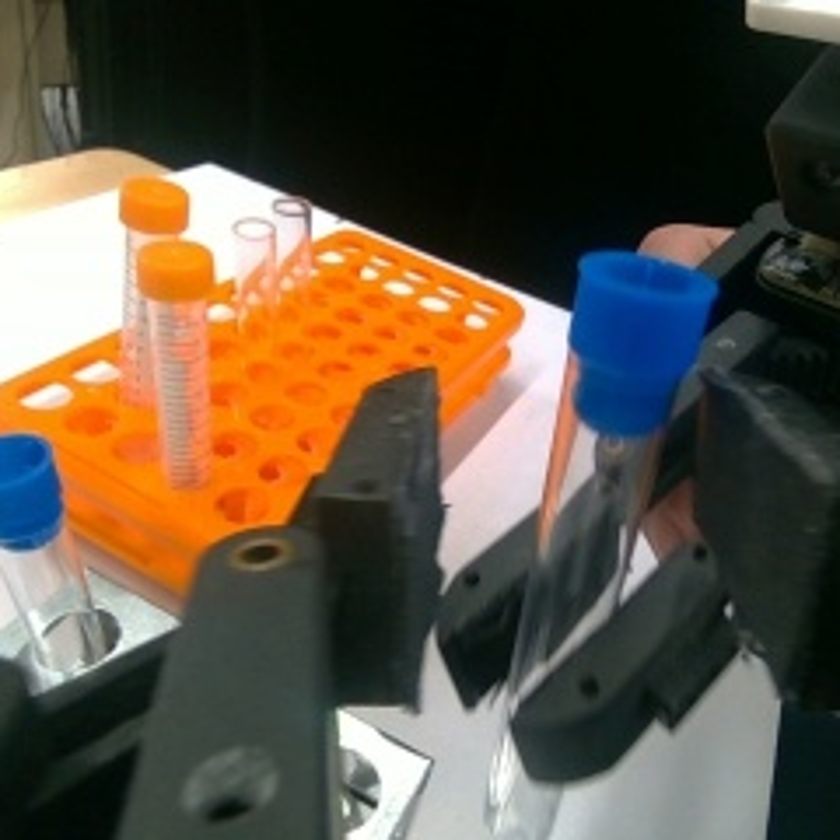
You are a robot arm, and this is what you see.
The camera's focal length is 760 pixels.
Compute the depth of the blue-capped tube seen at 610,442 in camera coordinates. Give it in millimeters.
89 millimeters.

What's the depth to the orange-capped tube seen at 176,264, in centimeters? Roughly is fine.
21 centimeters.

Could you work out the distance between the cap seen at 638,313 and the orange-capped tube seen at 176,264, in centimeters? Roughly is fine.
17 centimeters.

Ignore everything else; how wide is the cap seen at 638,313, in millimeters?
14 millimeters.

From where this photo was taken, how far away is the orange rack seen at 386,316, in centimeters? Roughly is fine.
37 centimeters.

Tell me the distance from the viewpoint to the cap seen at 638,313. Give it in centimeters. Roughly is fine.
8 centimeters.

